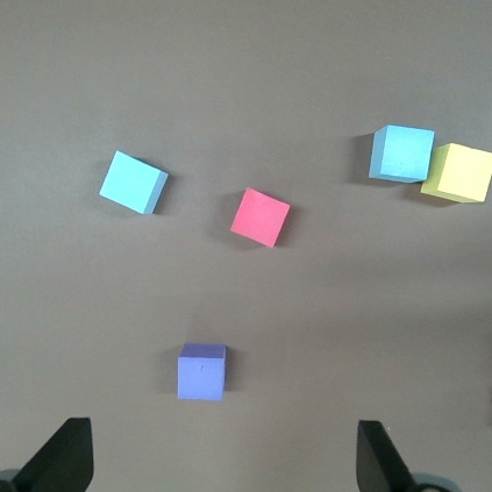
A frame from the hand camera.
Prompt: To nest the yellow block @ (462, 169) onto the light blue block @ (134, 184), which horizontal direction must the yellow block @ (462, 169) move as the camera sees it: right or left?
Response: left

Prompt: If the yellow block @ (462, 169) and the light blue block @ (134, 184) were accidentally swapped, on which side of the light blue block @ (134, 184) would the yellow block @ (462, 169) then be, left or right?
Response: left

